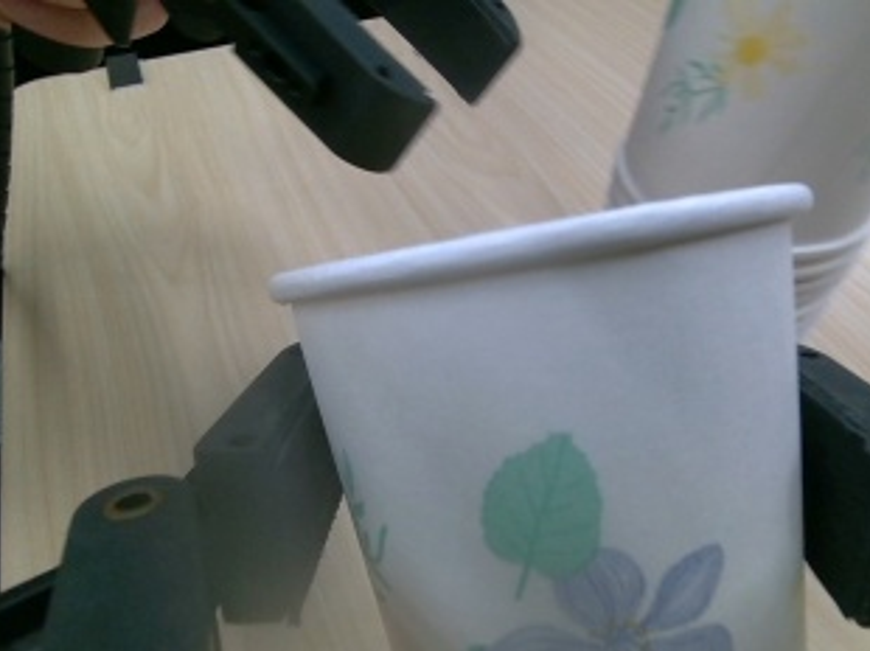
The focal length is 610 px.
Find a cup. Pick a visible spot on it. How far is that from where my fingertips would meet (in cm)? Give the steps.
Where the fingertips would meet: pixel (541, 371), depth ≈ 11.2 cm
Cup: pixel (554, 357), depth ≈ 5.7 cm
Ahead = object depth - fingertip depth = 5.7 - 11.2 = -5.5 cm
Right of the fingertips ≈ -0.3 cm
Down from the fingertips ≈ -0.5 cm
Distance = √(ahead² + right² + down²) = √((-5.5)² + (-0.3)² + (-0.5)²) = 5.5 cm
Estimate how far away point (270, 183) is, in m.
0.33
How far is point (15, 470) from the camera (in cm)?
21.7
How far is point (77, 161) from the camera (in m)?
0.35
